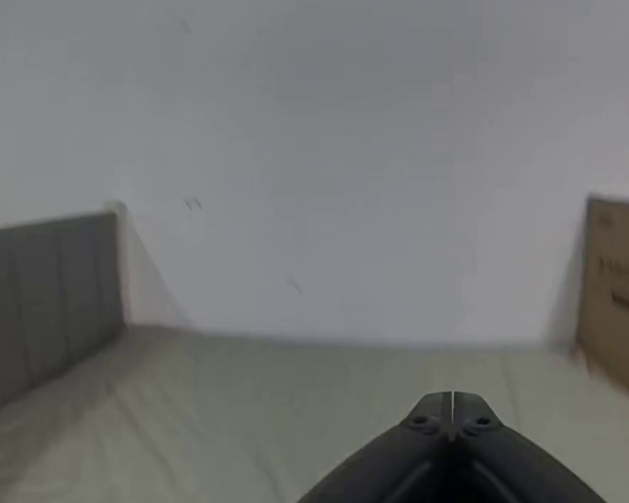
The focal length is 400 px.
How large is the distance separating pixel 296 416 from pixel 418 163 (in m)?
0.766

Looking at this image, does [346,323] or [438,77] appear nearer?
[438,77]

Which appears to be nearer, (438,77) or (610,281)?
(610,281)

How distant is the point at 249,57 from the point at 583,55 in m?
1.076

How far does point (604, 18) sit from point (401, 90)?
2.535 feet

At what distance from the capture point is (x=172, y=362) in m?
1.057

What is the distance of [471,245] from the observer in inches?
45.04

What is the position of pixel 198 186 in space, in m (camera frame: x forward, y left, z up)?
(1.249, 0.372, 0.192)

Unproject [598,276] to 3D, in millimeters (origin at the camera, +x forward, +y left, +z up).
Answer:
(993, -839, -91)

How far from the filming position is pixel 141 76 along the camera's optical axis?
1.229 metres

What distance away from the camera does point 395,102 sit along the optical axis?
1.117m

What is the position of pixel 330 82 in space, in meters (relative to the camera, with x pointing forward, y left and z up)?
(1.138, -0.025, 0.497)

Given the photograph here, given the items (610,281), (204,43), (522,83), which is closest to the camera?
(610,281)

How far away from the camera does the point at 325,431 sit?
0.758 metres

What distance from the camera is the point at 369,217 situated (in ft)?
3.871

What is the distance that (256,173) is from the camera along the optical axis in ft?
3.981

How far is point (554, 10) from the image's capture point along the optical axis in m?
0.976

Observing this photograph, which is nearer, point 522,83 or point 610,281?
point 610,281

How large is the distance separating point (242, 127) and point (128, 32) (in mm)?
585

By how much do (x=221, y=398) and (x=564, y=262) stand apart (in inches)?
42.17

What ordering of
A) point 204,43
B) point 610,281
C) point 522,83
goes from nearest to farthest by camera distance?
point 610,281 < point 522,83 < point 204,43

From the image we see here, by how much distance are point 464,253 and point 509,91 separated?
20.80 inches

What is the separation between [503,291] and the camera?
1149mm
